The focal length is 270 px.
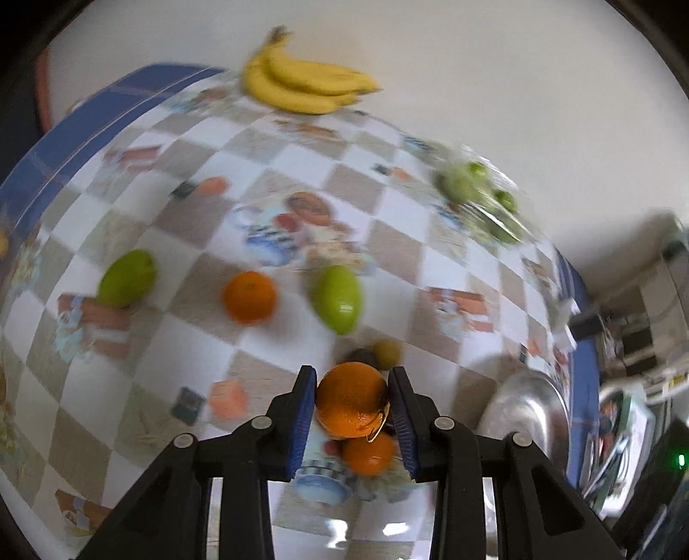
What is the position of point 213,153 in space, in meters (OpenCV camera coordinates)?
(-0.152, -0.169, 0.235)

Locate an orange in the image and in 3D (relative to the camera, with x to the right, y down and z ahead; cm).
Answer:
(351, 399), at (0.1, 4.0, 10.7)

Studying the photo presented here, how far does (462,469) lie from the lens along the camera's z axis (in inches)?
2.17

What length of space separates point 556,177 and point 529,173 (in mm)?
63

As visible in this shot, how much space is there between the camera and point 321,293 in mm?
194

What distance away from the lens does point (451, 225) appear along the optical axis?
0.324 m

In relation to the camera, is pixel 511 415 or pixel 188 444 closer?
pixel 188 444

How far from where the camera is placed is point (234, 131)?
257 millimetres

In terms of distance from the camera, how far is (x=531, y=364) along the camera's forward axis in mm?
292

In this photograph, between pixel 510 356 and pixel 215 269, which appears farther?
pixel 510 356

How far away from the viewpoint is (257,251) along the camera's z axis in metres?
0.215

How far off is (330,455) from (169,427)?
122mm

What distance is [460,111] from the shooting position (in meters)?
0.333

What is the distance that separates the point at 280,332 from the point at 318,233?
0.334 ft

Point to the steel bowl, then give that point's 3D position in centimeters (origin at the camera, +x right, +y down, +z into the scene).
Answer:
[532, 414], at (23.9, 14.4, 26.2)

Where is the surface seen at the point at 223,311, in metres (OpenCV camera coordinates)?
(-0.097, 0.006, 0.188)

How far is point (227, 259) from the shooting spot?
0.204 metres

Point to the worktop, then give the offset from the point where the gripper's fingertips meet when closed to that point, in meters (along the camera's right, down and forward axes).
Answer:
[302,172], offset (-0.052, -0.180, 0.135)

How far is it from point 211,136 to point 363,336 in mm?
293
